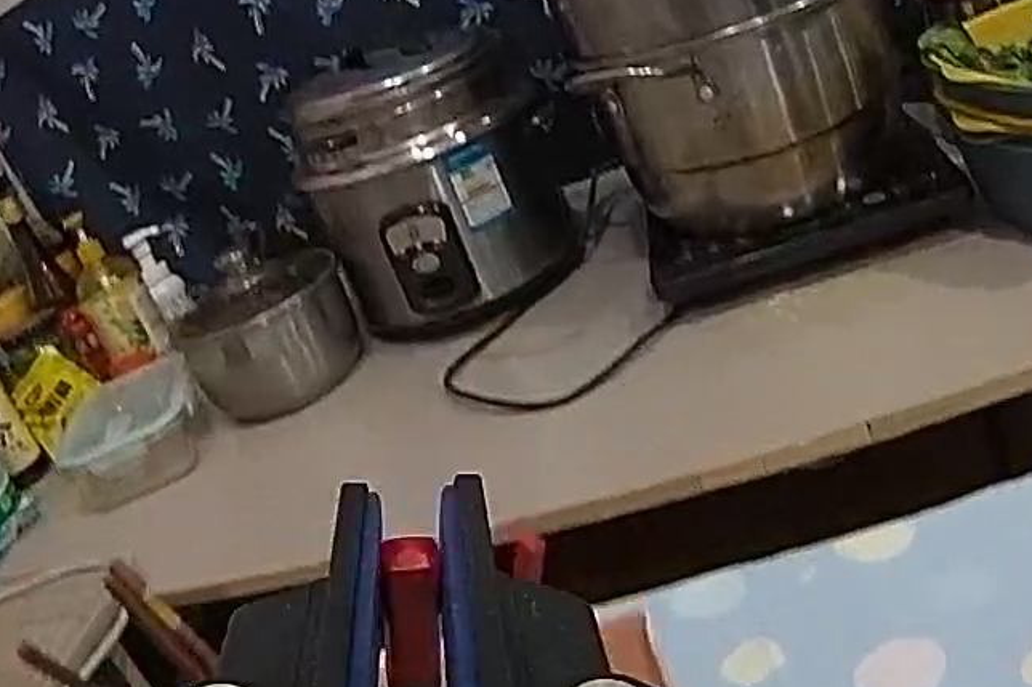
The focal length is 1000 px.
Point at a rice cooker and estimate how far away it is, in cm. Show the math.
Position in the image: (425, 189)
Edges: (323, 230), (538, 145)
Size in pixels = √((538 - 323)² + (230 - 145)²) = 231 px
Real size ≈ 22.3 cm
Depth = focal length × real size / size in pixels = 1000 × 22.3 / 231 = 96.5 cm
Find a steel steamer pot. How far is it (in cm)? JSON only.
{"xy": [705, 29], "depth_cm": 71.2}
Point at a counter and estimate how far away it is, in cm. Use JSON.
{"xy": [890, 349], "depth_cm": 63.1}
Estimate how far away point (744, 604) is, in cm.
52.5
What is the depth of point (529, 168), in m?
0.949
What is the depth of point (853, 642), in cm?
45.8
